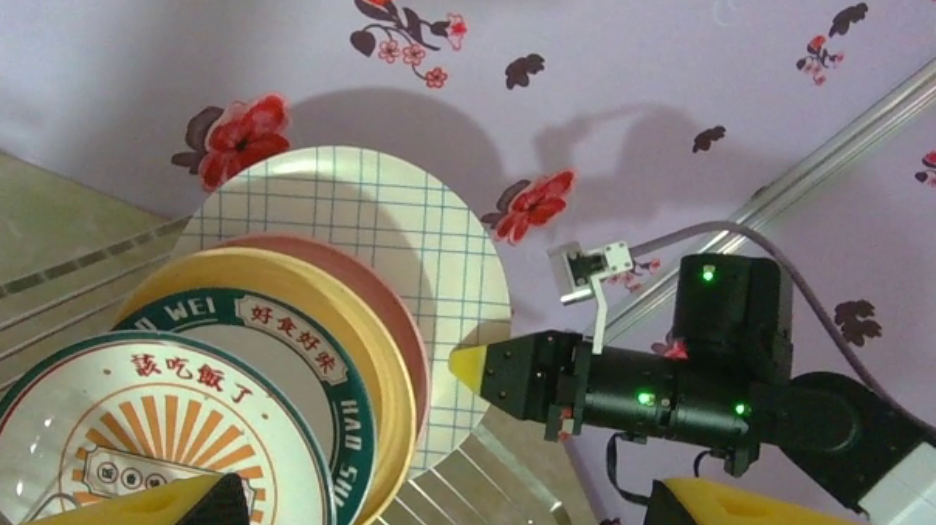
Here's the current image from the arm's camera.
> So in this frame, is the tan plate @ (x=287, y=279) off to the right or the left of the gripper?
left
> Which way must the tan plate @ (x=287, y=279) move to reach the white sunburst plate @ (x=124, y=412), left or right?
left
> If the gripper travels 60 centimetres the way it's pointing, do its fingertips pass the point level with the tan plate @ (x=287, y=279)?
Yep
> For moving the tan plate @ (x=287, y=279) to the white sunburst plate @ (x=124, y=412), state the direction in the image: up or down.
down
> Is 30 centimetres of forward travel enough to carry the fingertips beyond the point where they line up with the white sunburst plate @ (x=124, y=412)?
Yep
